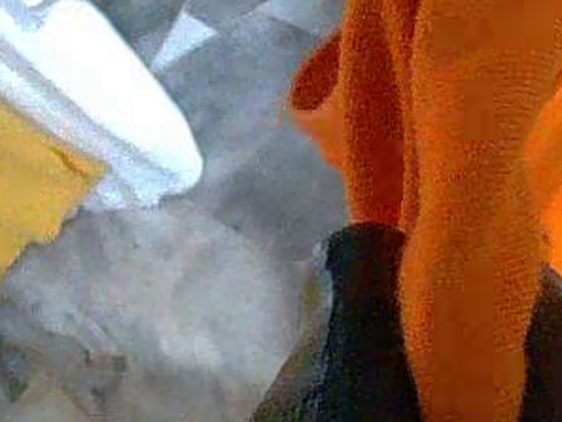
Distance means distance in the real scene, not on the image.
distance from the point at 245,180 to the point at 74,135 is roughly twenty-two centimetres
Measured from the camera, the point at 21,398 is one hundred seven centimetres away.
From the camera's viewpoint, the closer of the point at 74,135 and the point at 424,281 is the point at 424,281.
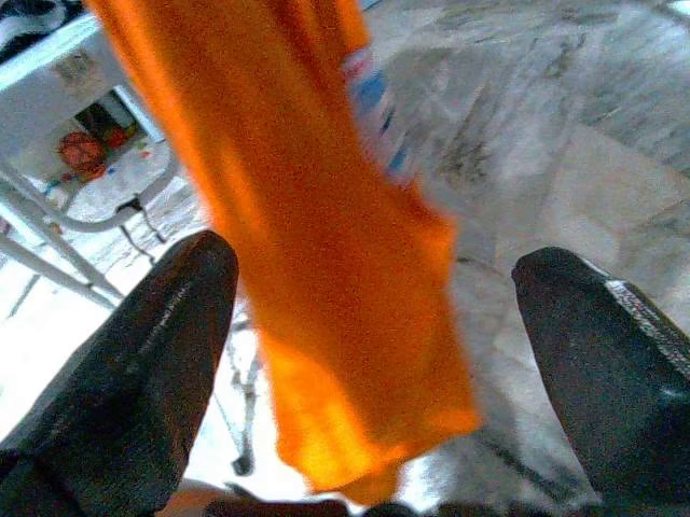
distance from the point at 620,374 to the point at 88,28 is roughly forty-five centimetres
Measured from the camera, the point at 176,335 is seven centimetres away.
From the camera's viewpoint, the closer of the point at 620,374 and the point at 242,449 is the point at 620,374.
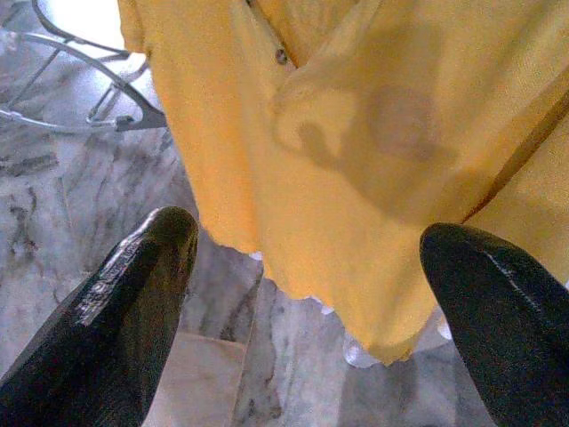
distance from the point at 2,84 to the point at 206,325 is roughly one hundred four centimetres
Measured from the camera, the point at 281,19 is twenty-six centimetres away.
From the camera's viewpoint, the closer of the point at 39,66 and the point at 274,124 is the point at 274,124.
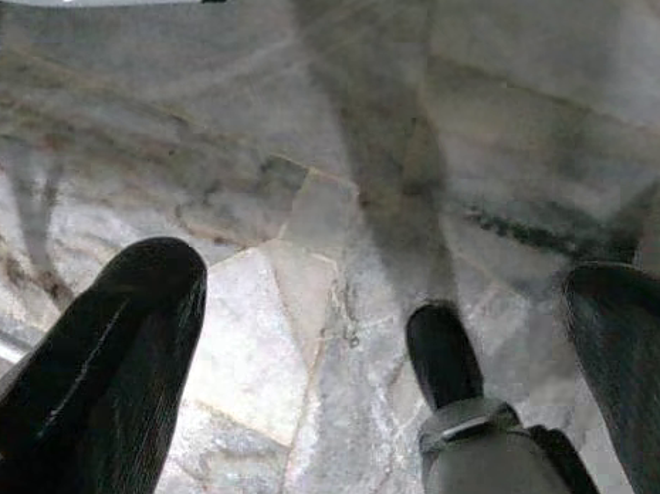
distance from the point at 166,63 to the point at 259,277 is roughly twenty-seven centimetres
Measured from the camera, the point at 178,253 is nine centimetres away.
